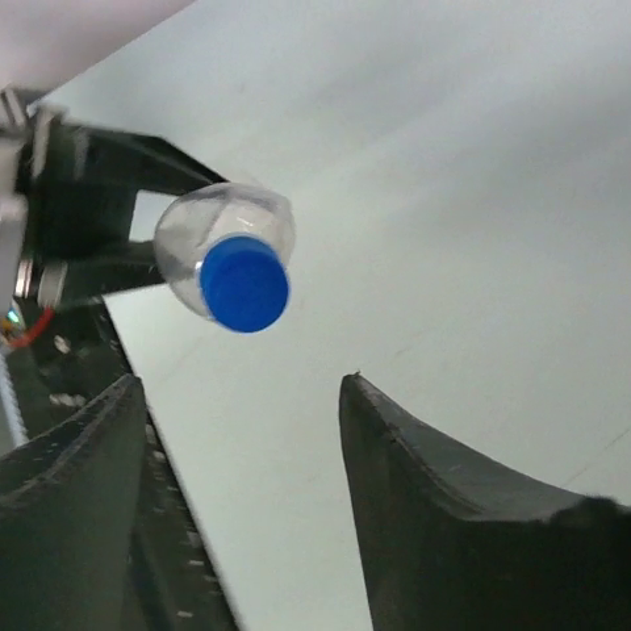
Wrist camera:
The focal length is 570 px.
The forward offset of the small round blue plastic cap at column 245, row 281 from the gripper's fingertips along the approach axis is 4.5 centimeters.
